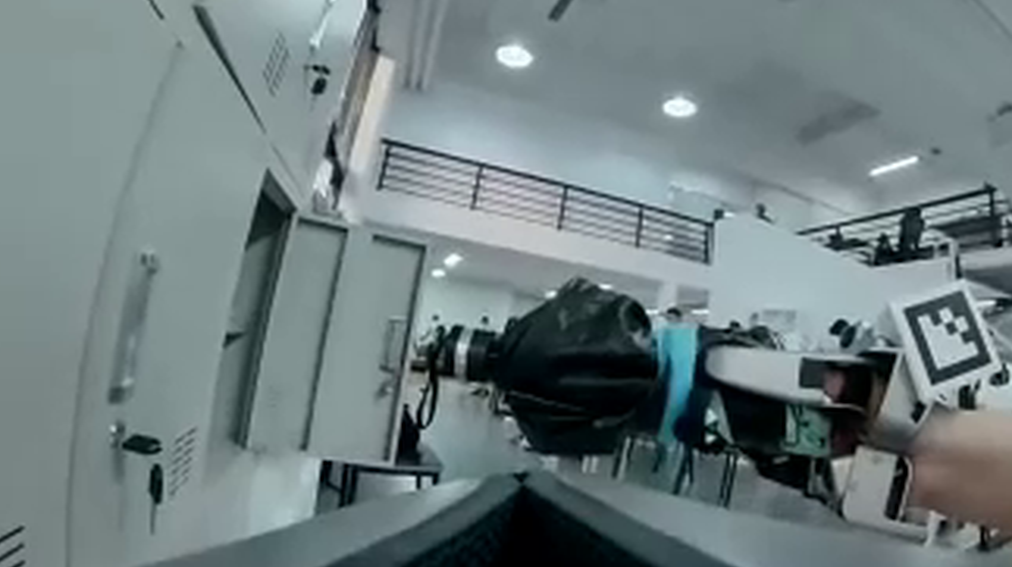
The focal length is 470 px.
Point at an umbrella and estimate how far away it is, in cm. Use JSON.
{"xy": [584, 368], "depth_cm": 32.5}
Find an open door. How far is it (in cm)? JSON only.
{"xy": [339, 343], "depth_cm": 81.5}
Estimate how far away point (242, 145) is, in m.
0.471
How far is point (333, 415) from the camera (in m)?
0.797
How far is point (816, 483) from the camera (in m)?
0.301
